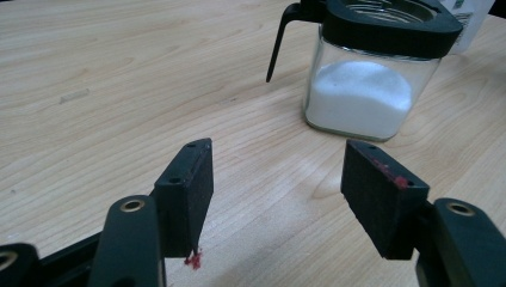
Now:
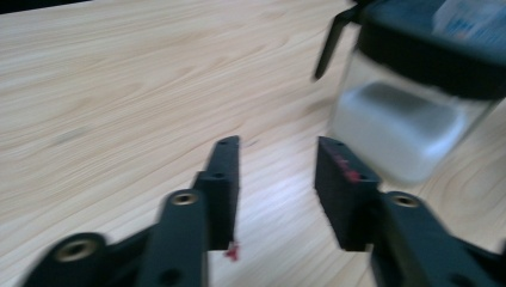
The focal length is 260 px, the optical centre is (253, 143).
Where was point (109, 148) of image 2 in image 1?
[109, 105]
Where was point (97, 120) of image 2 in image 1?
[96, 85]
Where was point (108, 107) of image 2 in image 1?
[105, 75]
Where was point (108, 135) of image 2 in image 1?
[107, 96]
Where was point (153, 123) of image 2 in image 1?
[146, 87]
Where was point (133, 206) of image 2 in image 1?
[133, 143]
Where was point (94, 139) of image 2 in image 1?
[95, 98]
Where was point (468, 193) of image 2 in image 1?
[404, 130]
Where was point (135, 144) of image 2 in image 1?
[132, 101]
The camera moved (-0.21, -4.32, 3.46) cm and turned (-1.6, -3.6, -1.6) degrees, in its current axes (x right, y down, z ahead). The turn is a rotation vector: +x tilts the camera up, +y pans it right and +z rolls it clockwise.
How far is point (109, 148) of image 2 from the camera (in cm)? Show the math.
Match in image 1: (109, 105)
Lens distortion: small
Without the rotation = (109, 105) rotated by (1.6, 3.6, 1.6) degrees = (130, 95)
Parallax in y = 95 - 148 = -53 px
Pixels from centre = 95 - 143 = -48 px
Depth = (focal length · move down - pixels from centre · move ahead) / parallax = (260 · (-4.32) - (-48) · 3.46) / (-53) = (-1123.2 - (-166.08)) / (-53) = -957.12 / (-53) = 18.1 cm
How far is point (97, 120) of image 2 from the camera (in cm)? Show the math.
Match in image 1: (96, 85)
Lens distortion: small
Without the rotation = (96, 85) rotated by (1.6, 3.6, 1.6) degrees = (118, 75)
Parallax in y = 75 - 120 = -45 px
Pixels from centre = 75 - 143 = -68 px
Depth = (focal length · move down - pixels from centre · move ahead) / parallax = (260 · (-4.32) - (-68) · 3.46) / (-45) = (-1123.2 - (-235.28)) / (-45) = -887.92 / (-45) = 19.7 cm
